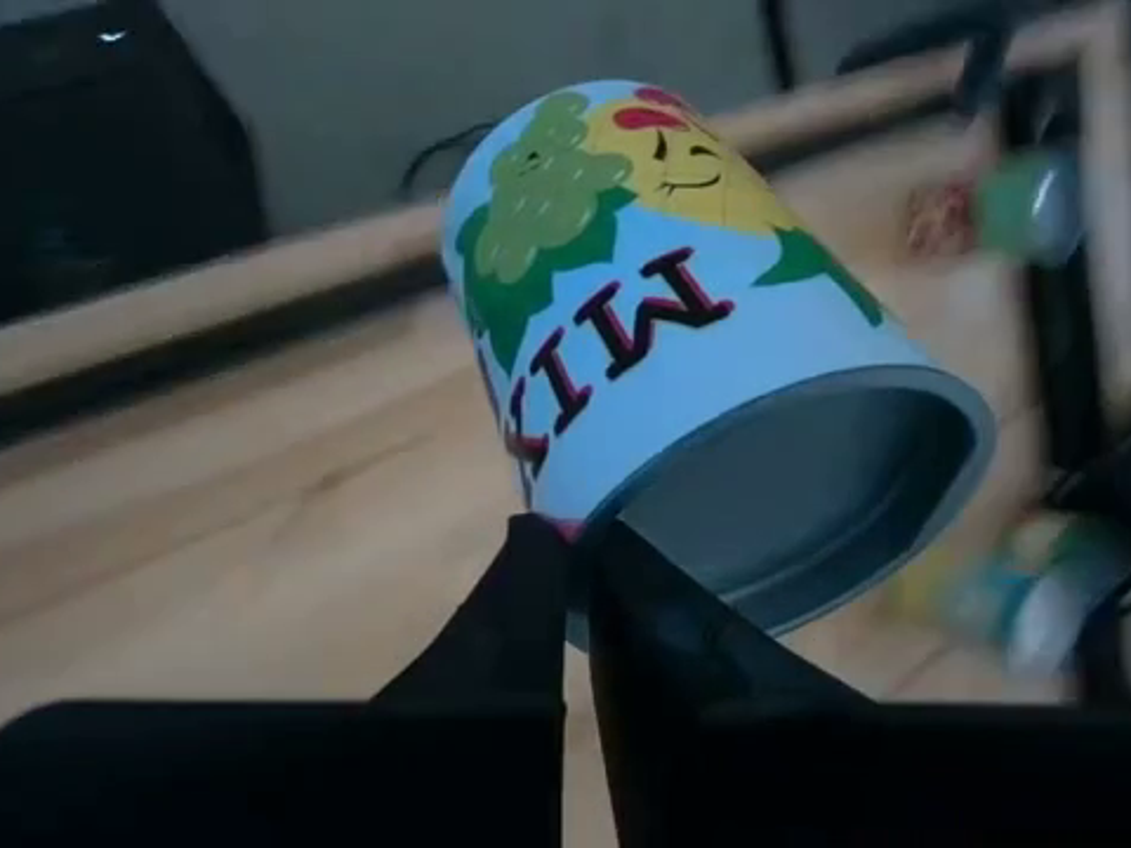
is the can at (729,411) over 2.6cm wide
Return a boolean.
true

Tell me the actual length of the can at (729,411). [cm] Reply in plain English.
About 10.4cm.

